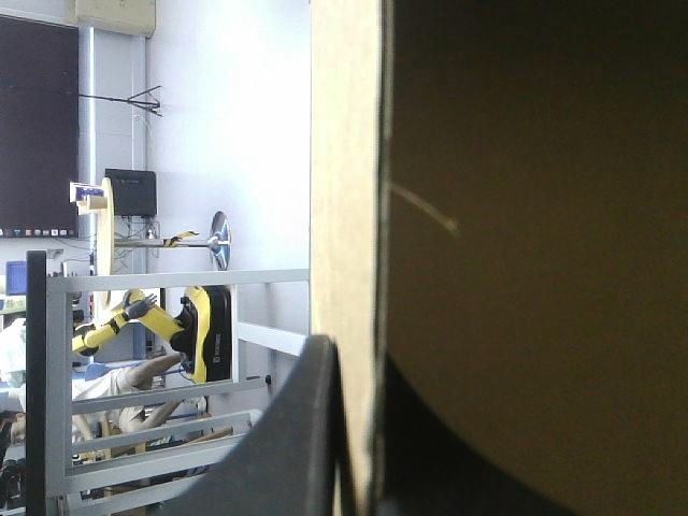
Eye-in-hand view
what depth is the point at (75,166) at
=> Roughly 4.13 metres.
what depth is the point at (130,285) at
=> Roughly 1.07 metres.
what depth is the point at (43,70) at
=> Roughly 4.07 metres.
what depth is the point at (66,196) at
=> Roughly 4.08 metres.
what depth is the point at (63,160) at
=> Roughly 4.10 metres.
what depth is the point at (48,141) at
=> Roughly 4.06 metres.
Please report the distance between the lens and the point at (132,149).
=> Roughly 4.17 metres.
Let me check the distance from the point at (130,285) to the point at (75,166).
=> Roughly 3.51 metres.
